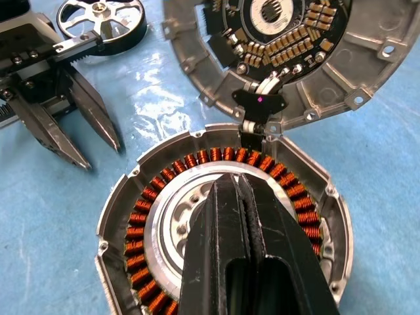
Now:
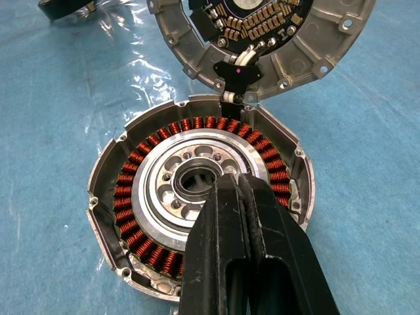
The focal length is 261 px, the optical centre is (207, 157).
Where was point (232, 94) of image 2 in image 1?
[252, 123]
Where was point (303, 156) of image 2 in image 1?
[336, 195]
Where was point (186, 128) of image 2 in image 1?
[203, 161]
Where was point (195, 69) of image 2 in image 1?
[212, 97]
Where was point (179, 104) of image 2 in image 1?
[195, 134]
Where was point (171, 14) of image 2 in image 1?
[187, 40]
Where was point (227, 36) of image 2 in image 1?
[247, 62]
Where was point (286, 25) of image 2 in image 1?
[314, 51]
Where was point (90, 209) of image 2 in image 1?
[100, 256]
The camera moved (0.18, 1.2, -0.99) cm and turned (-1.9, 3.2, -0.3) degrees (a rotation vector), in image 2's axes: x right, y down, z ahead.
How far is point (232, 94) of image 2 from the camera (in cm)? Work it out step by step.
Same point in image 1: (252, 123)
Lens distortion: small
Without the rotation = (252, 123) rotated by (1.9, -3.2, 0.3) degrees = (237, 115)
Parallax in y = 115 − 94 = 21 px
Pixels from centre = 115 − 157 = -42 px
Depth = (focal length × move down − pixels from centre × move ahead) / parallax = (261 × 1.2 − (-42) × (-0.99)) / 21 = (313.2 − 41.58) / 21 = 271.62 / 21 = 12.9 cm
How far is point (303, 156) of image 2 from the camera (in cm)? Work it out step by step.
Same point in image 1: (336, 195)
Lens distortion: small
Without the rotation = (336, 195) rotated by (1.9, -3.2, 0.3) degrees = (318, 186)
Parallax in y = 186 − 156 = 30 px
Pixels from centre = 186 − 157 = 29 px
Depth = (focal length × move down − pixels from centre × move ahead) / parallax = (261 × 1.2 − 29 × (-0.99)) / 30 = (313.2 − (-28.71)) / 30 = 341.91 / 30 = 11.4 cm
